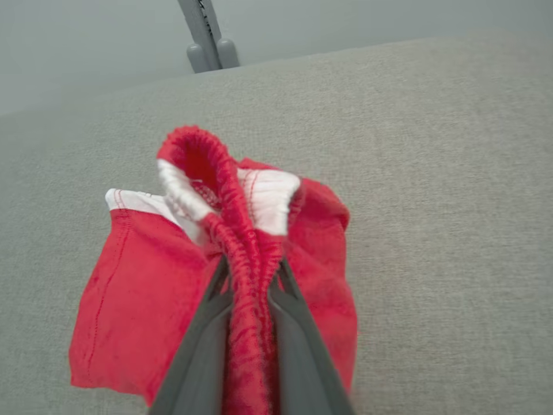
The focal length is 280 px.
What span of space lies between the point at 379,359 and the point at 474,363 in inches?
2.02

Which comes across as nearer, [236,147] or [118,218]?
[118,218]

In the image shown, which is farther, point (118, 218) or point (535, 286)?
point (118, 218)

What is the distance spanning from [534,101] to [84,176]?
43.0cm

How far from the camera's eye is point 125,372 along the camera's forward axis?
17.3cm

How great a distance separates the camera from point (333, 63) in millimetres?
327

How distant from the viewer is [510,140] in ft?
0.805

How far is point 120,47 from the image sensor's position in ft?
1.981

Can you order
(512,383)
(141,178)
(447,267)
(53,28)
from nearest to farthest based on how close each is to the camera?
(512,383), (447,267), (141,178), (53,28)

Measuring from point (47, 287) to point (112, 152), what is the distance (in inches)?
5.78

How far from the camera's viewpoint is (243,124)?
28.8 cm

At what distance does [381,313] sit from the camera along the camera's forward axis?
0.188 metres

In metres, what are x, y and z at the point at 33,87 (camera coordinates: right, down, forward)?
(-0.643, -0.319, 0.679)

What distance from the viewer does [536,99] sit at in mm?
267

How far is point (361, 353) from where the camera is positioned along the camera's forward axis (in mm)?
178

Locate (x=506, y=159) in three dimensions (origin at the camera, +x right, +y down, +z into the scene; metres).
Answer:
(0.178, -0.037, 0.236)

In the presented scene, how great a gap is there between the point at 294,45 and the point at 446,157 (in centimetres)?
49.8

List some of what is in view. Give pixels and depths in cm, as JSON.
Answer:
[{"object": "garment", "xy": [137, 300], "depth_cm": 19.1}]
